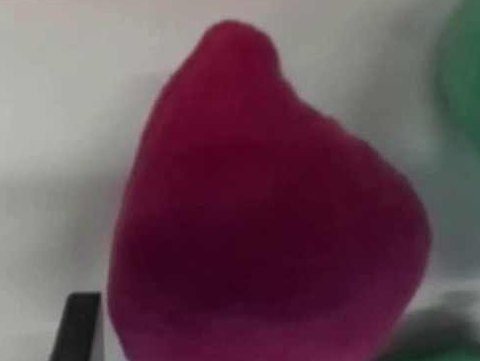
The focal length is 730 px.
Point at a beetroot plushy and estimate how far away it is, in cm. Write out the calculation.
Location: (275, 236)
Opposite edges: (135, 156), (391, 328)
Apparent span = sqrt((391 - 135)^2 + (328 - 156)^2) = 308 px
True span ≈ 5.6 cm
Depth = focal length * true span / apparent span = 730 * 5.6 / 308 = 13.3 cm
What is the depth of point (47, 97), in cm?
15.4
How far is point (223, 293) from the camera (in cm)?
12.7
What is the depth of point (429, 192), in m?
0.16
